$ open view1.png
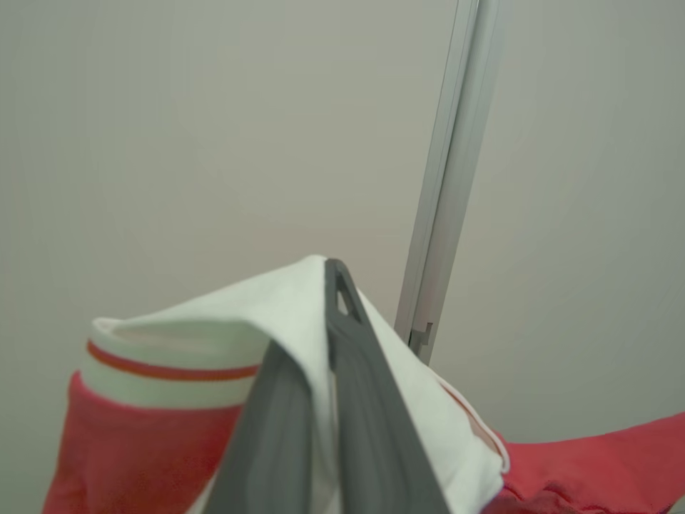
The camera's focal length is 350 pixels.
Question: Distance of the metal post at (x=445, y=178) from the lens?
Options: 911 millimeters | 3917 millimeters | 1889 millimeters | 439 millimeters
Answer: 439 millimeters

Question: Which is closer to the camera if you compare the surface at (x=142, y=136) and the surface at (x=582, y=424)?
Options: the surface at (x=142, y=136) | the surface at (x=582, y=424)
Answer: the surface at (x=142, y=136)

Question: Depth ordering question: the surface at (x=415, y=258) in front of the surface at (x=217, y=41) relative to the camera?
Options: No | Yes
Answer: No

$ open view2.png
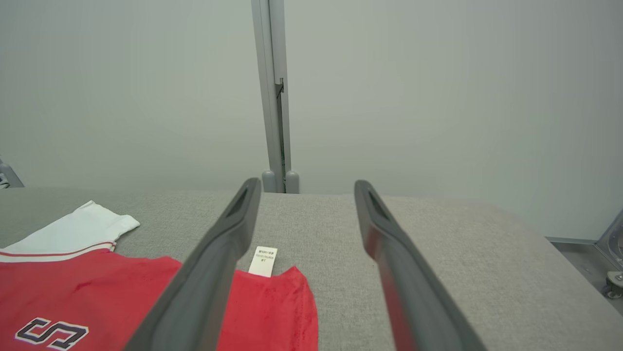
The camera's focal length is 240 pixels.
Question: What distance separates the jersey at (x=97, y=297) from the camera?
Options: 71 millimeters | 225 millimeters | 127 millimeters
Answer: 225 millimeters

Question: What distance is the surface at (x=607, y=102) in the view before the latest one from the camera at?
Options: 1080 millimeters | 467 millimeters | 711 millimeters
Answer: 467 millimeters

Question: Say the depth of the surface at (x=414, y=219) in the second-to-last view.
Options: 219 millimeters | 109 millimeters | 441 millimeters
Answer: 441 millimeters

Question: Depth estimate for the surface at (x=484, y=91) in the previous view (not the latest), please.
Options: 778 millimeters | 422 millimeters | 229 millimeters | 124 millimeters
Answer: 422 millimeters

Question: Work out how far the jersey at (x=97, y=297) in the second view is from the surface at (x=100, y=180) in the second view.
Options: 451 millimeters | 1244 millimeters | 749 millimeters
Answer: 749 millimeters

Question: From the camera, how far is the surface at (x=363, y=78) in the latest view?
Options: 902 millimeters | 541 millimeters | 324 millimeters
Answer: 541 millimeters

